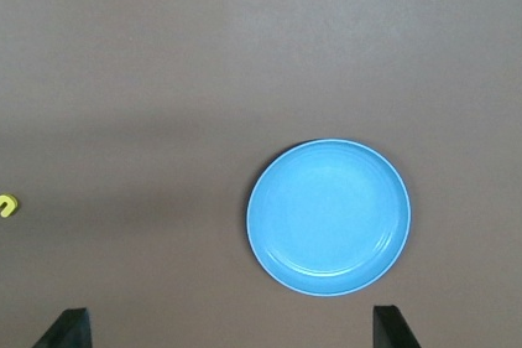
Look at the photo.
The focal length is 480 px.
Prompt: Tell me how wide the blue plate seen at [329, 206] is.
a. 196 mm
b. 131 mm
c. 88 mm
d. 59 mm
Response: a

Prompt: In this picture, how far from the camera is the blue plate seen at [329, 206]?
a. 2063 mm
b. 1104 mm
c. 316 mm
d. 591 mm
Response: d

